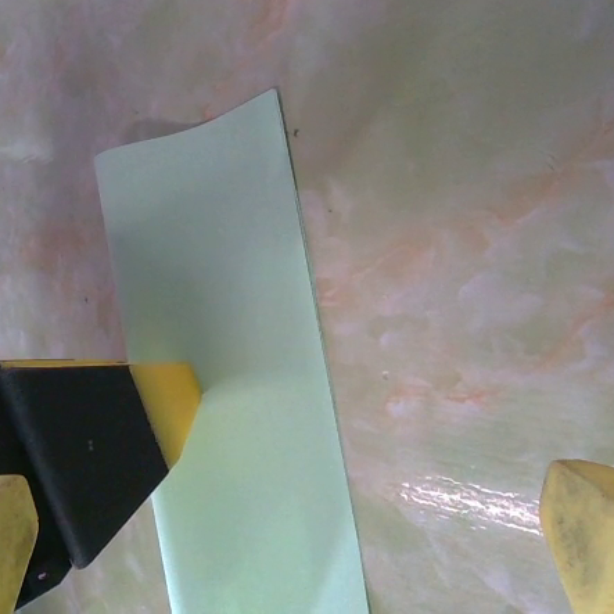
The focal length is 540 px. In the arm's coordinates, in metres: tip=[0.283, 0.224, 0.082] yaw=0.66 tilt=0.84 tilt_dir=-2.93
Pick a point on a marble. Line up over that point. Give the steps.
Marble: at (424, 337)
Going straight down, the gripper lands at: (470, 397)
Gap right in the image ≈ -0.013 m
Gap up in the image ≈ 0.014 m
Image right, in the arm's axes = (cos(yaw), sin(yaw)) = (cos(0.66), sin(0.66)) = (0.790, 0.613)
Image up, in the arm's axes = (-sin(yaw), cos(yaw)) = (-0.613, 0.790)
Move = gap right · image right + gap up · image up = -0.013 · (0.790, 0.613) + 0.014 · (-0.613, 0.790) = (-0.019, 0.003) m
New position = tip + move = (0.283, 0.224) + (-0.019, 0.003) = (0.264, 0.227) m
Distance to move = √((-0.019)² + 0.003²) = 0.019 m
Lined up already (within 0.02 m)? 0.019 < 0.02, so yes
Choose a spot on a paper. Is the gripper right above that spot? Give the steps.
Paper: at (230, 295)
Going straight down, the gripper lands at: (470, 397)
Gap right in the image ≈ -0.092 m
Gap up in the image ≈ 0.020 m
Image right, in the arm's axes = (cos(yaw), sin(yaw)) = (cos(0.66), sin(0.66)) = (0.790, 0.613)
Image up, in the arm's axes = (-sin(yaw), cos(yaw)) = (-0.613, 0.790)
Move = gap right · image right + gap up · image up = -0.092 · (0.790, 0.613) + 0.020 · (-0.613, 0.790) = (-0.085, -0.041) m
New position = tip + move = (0.283, 0.224) + (-0.085, -0.041) = (0.198, 0.183) m
Distance to move = √((-0.085)² + (-0.041)²) = 0.094 m
Lined up (within 0.02 m)? 0.094 ≥ 0.02, so no
